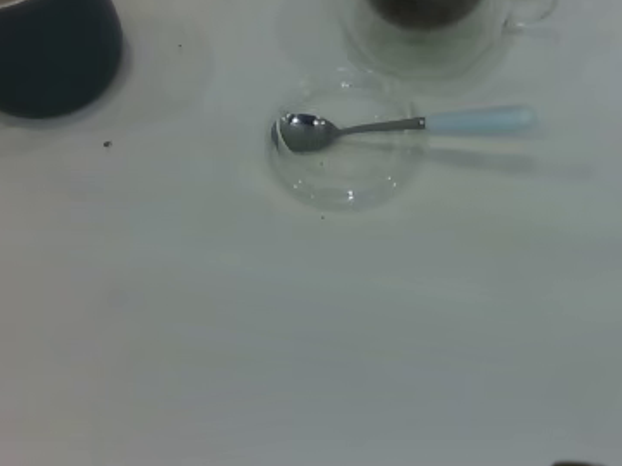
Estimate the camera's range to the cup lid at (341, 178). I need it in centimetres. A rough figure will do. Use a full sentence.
Seen from the camera, the cup lid at (341, 178) lies at a depth of 57 centimeters.
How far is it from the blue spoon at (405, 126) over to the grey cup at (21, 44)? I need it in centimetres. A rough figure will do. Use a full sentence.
As the crow flies, the blue spoon at (405, 126) to the grey cup at (21, 44) is 21 centimeters.
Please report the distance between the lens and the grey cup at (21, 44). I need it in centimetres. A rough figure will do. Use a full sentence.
Relative to the camera, the grey cup at (21, 44) sits at a depth of 56 centimeters.
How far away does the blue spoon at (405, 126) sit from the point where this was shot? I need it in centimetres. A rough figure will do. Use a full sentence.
The blue spoon at (405, 126) appears at a camera distance of 59 centimeters.
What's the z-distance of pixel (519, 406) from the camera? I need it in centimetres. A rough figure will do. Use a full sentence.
From the viewpoint of this photo, pixel (519, 406) is 49 centimeters away.
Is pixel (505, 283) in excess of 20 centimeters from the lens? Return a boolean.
true
